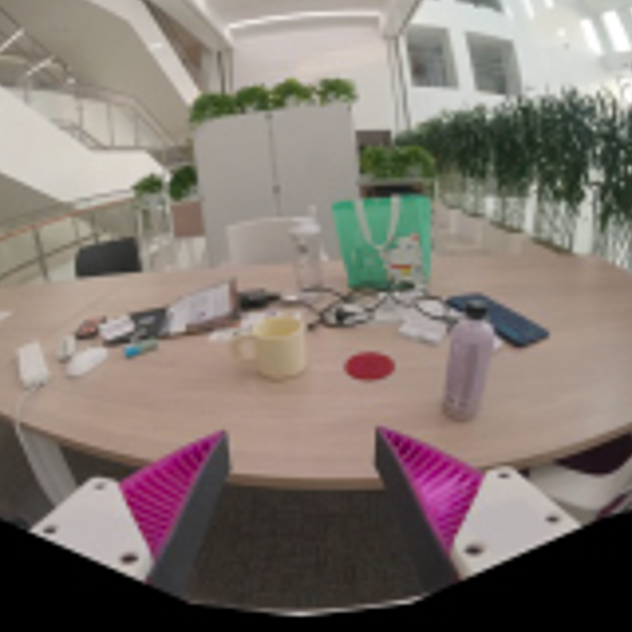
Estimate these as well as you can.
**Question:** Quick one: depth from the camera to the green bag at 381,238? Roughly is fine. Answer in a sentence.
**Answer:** The distance from the camera to the green bag at 381,238 is 93 centimeters.

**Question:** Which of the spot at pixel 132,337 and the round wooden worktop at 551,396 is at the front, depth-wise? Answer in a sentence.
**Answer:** Between the spot at pixel 132,337 and the round wooden worktop at 551,396, the one more in the foreground is the round wooden worktop at 551,396.

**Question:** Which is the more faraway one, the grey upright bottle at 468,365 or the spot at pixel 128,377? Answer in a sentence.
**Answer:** Between the grey upright bottle at 468,365 and the spot at pixel 128,377, the one lying at greater depth is the spot at pixel 128,377.

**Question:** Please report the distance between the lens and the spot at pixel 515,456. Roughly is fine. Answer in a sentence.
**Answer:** In camera coordinates, the spot at pixel 515,456 has a depth of 38 centimeters.

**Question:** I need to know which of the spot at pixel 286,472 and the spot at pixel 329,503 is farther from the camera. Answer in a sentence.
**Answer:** In terms of distance to the camera, between the spot at pixel 286,472 and the spot at pixel 329,503 the larger belongs to the spot at pixel 329,503.

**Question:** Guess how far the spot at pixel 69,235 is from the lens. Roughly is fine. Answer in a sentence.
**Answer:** From where the picture was taken, the spot at pixel 69,235 is about 401 centimeters away.

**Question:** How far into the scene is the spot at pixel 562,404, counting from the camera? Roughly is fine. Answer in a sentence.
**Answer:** The range from the camera to the spot at pixel 562,404 is 45 centimeters.

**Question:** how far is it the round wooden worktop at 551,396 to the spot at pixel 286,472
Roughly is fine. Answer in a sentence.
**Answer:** Measured point to point, the round wooden worktop at 551,396 and the spot at pixel 286,472 are 44 centimeters apart.

